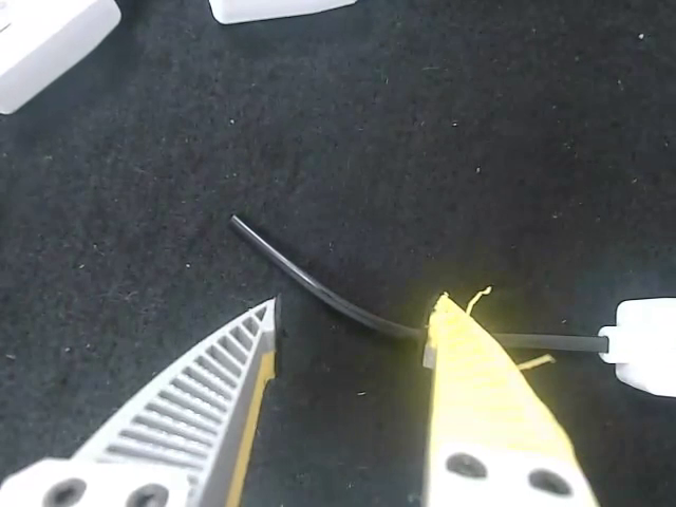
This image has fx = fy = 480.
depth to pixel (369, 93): 167 millimetres
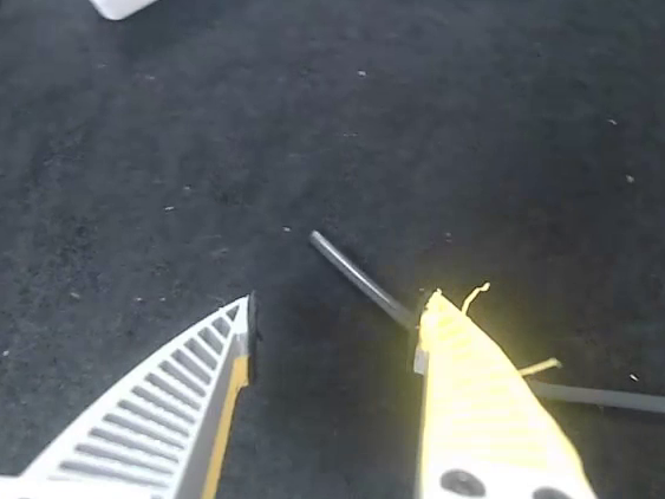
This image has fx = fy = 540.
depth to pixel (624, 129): 162 millimetres
